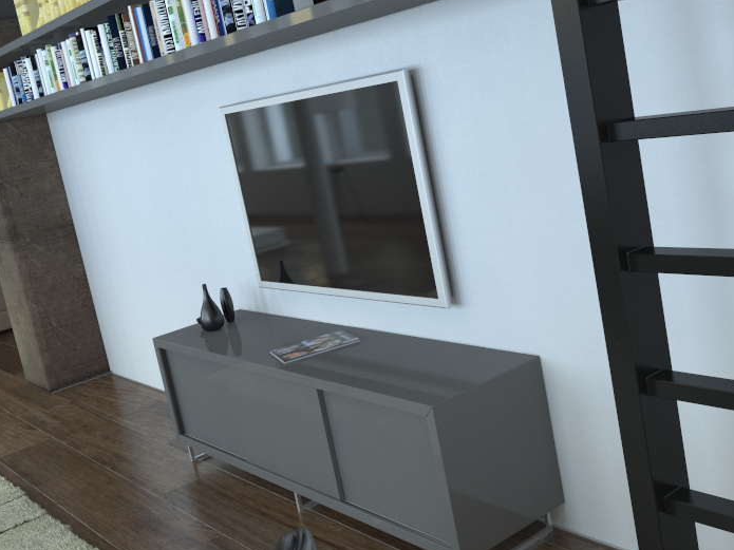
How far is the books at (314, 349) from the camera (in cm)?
355.5
